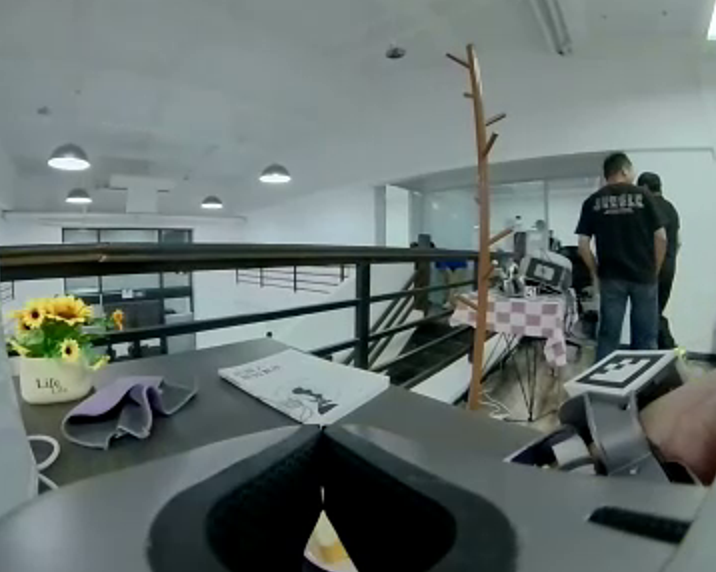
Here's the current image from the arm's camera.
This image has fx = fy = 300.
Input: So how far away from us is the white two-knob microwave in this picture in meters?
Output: I can't find the white two-knob microwave in this picture.
